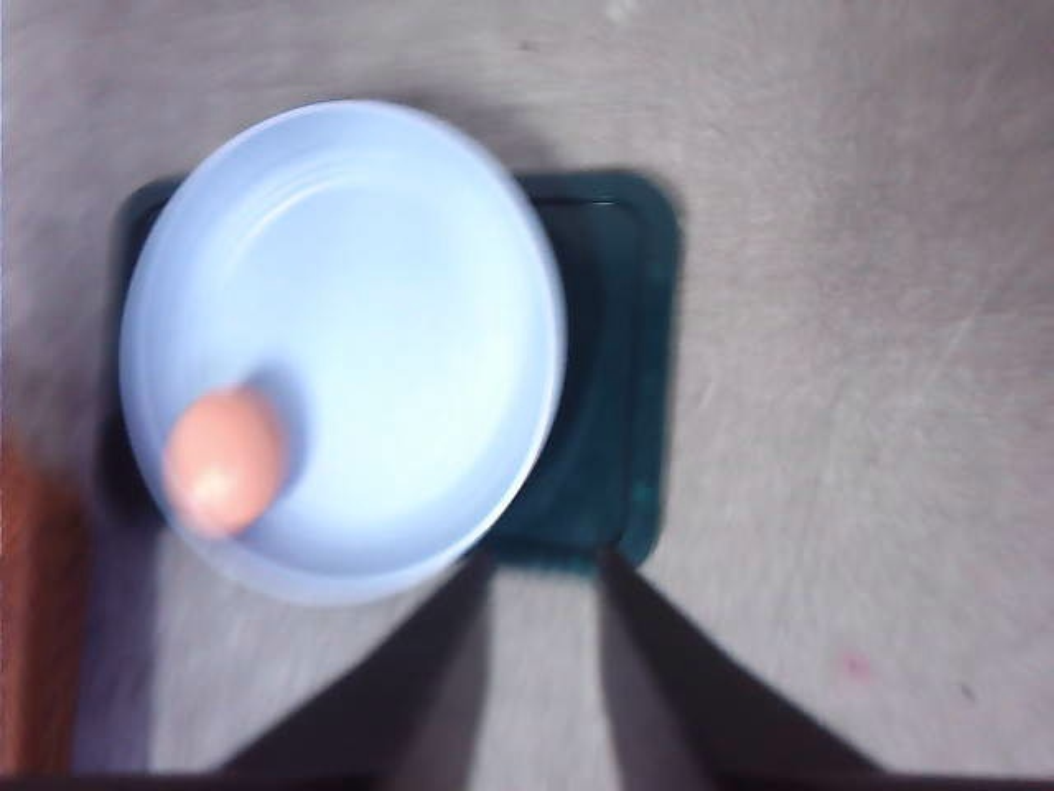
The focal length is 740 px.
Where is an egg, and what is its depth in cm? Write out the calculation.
Position in the image: (224, 452)
Edges: (170, 502), (279, 420)
Apparent size = √((279 − 170)² + (502 − 420)²) = 136 px
Physical size ≈ 5.8 cm
Distance = focal length × physical size ÷ apparent size = 740 × 5.8 ÷ 136 = 31.6 cm
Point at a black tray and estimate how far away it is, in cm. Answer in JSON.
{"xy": [590, 493], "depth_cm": 29.6}
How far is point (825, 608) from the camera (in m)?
0.275
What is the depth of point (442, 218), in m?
0.304
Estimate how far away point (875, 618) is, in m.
0.270
